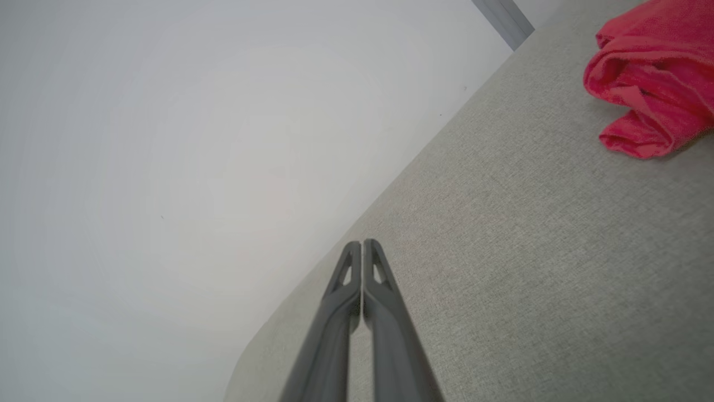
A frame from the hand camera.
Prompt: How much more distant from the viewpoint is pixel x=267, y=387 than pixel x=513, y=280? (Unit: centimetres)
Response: 22.8 cm, approximately.

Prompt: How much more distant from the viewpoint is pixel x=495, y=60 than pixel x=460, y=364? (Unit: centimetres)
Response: 32.3 cm, approximately.

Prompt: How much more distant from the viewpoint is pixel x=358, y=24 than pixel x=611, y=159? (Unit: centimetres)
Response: 30.3 cm, approximately.

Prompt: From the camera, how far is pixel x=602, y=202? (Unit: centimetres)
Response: The camera is 16.4 cm from pixel x=602, y=202.

